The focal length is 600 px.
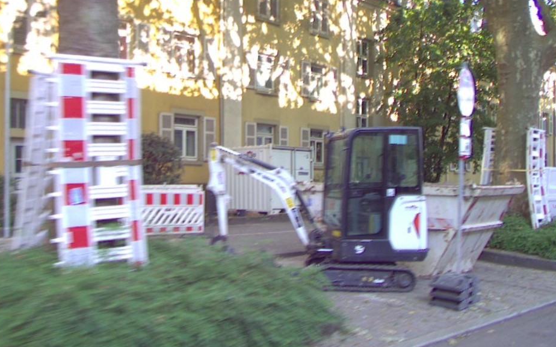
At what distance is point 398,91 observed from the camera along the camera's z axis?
30.3 meters

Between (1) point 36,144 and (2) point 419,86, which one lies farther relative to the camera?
(2) point 419,86

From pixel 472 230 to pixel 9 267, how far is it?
7.40 metres

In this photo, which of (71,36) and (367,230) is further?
(367,230)

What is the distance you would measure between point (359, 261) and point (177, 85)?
13492 millimetres

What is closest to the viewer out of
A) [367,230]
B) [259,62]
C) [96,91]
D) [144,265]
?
[144,265]

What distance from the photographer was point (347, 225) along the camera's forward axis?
8667 millimetres

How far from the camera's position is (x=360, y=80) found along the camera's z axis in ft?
97.6

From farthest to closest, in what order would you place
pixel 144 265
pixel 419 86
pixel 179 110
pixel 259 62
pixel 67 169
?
pixel 419 86, pixel 259 62, pixel 179 110, pixel 144 265, pixel 67 169

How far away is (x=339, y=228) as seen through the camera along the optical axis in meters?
8.87

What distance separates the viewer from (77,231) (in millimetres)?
5465

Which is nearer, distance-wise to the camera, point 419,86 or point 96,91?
point 96,91

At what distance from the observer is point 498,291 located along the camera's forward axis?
343 inches

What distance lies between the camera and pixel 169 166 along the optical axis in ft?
58.0

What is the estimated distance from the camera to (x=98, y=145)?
18.5 meters

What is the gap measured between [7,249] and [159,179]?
1130 cm

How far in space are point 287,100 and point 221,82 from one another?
14.4 ft

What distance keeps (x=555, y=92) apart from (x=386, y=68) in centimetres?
2307

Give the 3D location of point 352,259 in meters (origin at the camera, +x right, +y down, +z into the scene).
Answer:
(1.07, 1.22, 9.02)

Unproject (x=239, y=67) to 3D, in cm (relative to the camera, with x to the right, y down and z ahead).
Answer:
(-154, -392, 2310)

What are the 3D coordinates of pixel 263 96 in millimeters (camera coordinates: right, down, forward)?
(-665, -3060, 24869)

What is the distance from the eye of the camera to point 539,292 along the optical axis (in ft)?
29.0

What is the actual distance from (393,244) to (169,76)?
540 inches
